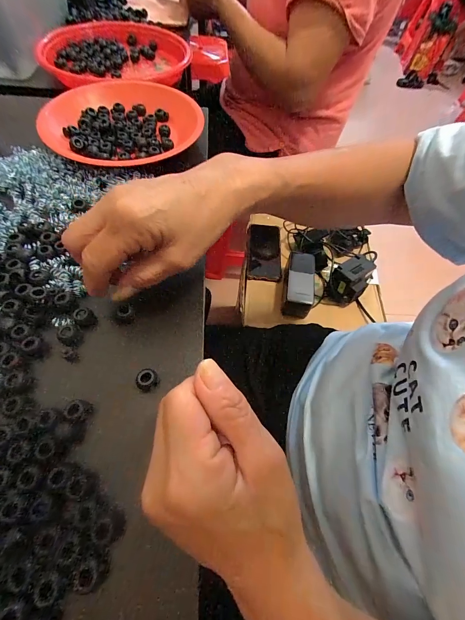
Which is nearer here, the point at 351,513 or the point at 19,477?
the point at 19,477

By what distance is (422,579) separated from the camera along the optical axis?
6.82 inches

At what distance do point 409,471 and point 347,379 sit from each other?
0.10m

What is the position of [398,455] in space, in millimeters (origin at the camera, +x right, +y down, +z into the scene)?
(132, 115, 216)

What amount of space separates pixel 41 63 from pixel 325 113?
22.54 inches

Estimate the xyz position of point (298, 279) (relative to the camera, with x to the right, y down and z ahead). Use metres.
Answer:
(0.128, -0.059, 0.530)

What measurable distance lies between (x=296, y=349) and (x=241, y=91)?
2.164ft

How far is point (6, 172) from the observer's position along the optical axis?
0.30 m

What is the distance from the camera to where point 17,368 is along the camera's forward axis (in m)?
0.20

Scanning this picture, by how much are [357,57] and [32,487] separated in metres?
0.84

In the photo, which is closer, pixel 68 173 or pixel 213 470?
pixel 213 470

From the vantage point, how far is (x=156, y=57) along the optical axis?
50.0cm

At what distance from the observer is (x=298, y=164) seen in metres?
0.23

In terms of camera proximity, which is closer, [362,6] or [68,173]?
[68,173]

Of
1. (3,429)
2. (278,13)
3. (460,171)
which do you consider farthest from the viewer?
(278,13)

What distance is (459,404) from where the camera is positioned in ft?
0.57

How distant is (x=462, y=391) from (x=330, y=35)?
64.2 cm

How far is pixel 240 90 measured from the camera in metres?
0.68

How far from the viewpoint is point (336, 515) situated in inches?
9.57

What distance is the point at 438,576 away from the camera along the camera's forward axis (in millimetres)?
164

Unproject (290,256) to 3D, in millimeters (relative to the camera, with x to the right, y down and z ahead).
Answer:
(125, -114, 581)

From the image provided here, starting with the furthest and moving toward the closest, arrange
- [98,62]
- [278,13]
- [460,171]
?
[278,13], [98,62], [460,171]

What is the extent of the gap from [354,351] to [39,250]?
346 mm
